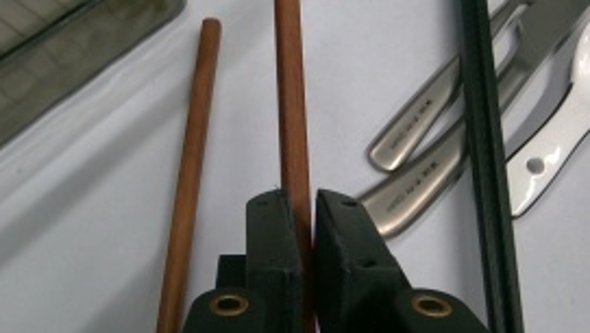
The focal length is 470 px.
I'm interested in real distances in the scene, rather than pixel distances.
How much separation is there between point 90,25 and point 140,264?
0.078m

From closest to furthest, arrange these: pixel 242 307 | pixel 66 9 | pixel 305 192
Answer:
pixel 242 307 < pixel 305 192 < pixel 66 9

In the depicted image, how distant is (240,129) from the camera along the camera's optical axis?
0.564ft

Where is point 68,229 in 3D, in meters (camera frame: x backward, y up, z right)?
(-0.140, -0.019, -0.070)

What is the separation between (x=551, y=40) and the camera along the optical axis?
0.226 metres

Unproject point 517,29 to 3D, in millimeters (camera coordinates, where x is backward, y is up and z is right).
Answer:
(-229, 62, 101)

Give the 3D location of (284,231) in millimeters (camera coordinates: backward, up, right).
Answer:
(-85, -12, -2)

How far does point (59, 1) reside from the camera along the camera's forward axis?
13.4cm

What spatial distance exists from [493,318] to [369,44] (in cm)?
12.0

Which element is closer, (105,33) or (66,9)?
(66,9)

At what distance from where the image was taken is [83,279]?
13.3cm

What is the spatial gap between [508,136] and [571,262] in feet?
0.174

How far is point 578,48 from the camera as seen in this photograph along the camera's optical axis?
21.6cm

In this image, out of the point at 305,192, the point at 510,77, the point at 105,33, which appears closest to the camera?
the point at 305,192

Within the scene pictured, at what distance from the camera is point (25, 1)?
4.82 inches

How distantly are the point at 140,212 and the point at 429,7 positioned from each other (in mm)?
162

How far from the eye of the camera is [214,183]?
0.159 meters

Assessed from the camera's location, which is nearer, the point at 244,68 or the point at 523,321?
the point at 523,321

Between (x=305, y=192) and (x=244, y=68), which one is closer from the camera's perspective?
(x=305, y=192)

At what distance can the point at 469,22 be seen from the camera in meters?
0.210

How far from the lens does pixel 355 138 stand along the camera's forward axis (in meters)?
0.181

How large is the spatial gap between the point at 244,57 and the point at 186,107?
3.4 centimetres
